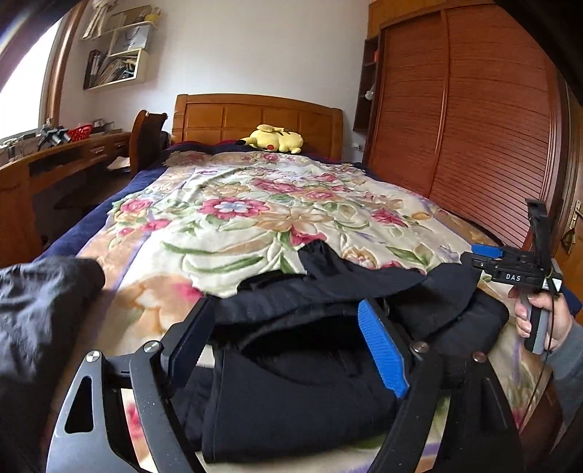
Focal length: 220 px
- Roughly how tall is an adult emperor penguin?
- An adult emperor penguin stands a bit over one metre tall.
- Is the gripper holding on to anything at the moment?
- No, its jaws are open and nothing is gripped between them.
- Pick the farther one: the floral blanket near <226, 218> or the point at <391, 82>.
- the point at <391, 82>
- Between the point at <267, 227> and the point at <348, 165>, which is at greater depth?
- the point at <348, 165>
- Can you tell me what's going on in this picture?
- A gripper hovers over a bed with a floral cover and some crumpled dark clothing on it, in a bedroom with a wooden headboard and a desk, while a hand at the right holds a black device.
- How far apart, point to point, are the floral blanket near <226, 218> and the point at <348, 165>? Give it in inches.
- about 52.0 inches
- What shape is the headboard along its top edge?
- Gently curved, like a low arch
